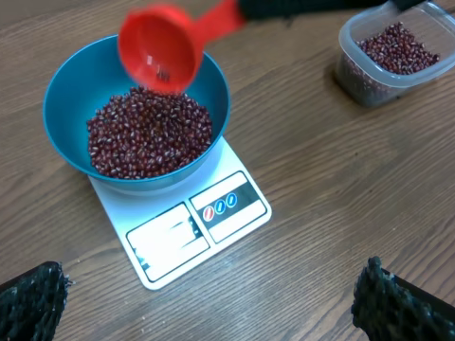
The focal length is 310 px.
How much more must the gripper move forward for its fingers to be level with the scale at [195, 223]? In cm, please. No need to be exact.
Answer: Roughly 19 cm ahead of the tips.
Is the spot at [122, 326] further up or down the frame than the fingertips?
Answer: The spot at [122, 326] is further down in the frame.
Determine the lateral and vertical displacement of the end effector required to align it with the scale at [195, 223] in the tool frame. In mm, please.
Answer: Shift 21 mm left and 115 mm down.
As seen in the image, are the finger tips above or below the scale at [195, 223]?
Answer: In the image, the finger tips are below the scale at [195, 223].
